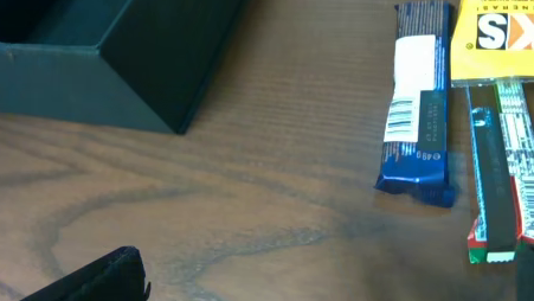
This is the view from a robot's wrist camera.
[request] Estimate the sideways and vertical offset of the container at (92, 6) from the gripper's line of sight. Round it.
[reply] Translate 20 cm left and 3 cm up.
[request] To get my fingers lined up with the stick at (506, 177), which way and how far do I move sideways? Round it.
[reply] About 8 cm right.
[request] The stick at (506, 177) — how far ahead of the fingertips along the approach axis? Round it.
[reply] The stick at (506, 177): 8 cm.
